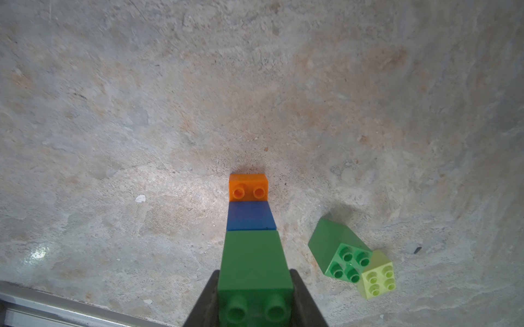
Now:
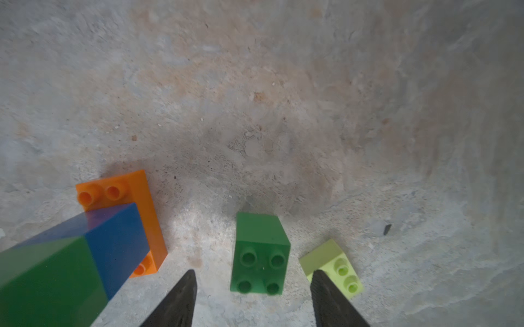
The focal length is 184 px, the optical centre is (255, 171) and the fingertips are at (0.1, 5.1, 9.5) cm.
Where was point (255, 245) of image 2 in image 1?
[352, 249]
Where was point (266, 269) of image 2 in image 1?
[355, 266]
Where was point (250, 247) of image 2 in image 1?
[349, 250]
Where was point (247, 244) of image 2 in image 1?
[347, 247]
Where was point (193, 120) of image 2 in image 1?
[312, 145]
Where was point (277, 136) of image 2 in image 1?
[366, 170]
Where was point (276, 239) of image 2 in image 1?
[362, 246]
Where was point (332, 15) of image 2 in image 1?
[433, 93]
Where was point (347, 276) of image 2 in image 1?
[389, 278]
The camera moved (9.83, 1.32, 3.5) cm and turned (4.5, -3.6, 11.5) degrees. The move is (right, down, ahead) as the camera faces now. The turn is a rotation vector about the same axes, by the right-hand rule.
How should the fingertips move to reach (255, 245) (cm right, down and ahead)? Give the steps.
In image 1: (352, 249)
Lens distortion: small
Without the rotation = (352, 249) rotated by (-4.5, 3.6, -11.5) degrees = (387, 246)
Parallax in x = 387 - 255 = 132 px
Pixels from centre = 387 - 255 = 132 px
Depth = (focal length * move right - pixels from centre * move ahead) / parallax = (184 * 9.83 - 132 * 3.5) / 132 = (1808.72 - 462) / 132 = 1346.72 / 132 = 10.2 cm
Right of the camera ~ 0.0 cm
Down from the camera ~ 3.8 cm
Offset = (right, down, depth) - fingertips = (0.0, 3.8, 10.2) - (0.1, 5.1, 9.5) = (-0.1, -1.3, 0.7) cm
Between the fingers? maybe
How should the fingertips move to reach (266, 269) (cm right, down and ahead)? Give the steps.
In image 1: (355, 266)
Lens distortion: small
Without the rotation = (355, 266) rotated by (-4.5, 3.6, -11.5) degrees = (395, 264)
Parallax in x = 395 - 266 = 129 px
Pixels from centre = 395 - 255 = 140 px
Depth = (focal length * move right - pixels from centre * move ahead) / parallax = (184 * 9.83 - 140 * 3.5) / 129 = (1808.72 - 490) / 129 = 1318.72 / 129 = 10.2 cm
Right of the camera ~ 0.6 cm
Down from the camera ~ 5.1 cm
Offset = (right, down, depth) - fingertips = (0.6, 5.1, 10.2) - (0.1, 5.1, 9.5) = (0.5, 0.0, 0.7) cm
Between the fingers? maybe
